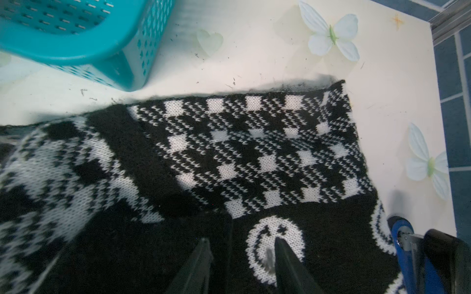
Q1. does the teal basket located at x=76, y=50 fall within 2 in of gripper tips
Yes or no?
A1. no

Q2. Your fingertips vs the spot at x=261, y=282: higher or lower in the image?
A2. higher

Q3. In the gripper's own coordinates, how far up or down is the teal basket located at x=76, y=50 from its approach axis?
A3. up by 3.7 in

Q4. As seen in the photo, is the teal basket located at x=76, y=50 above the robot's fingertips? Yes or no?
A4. yes

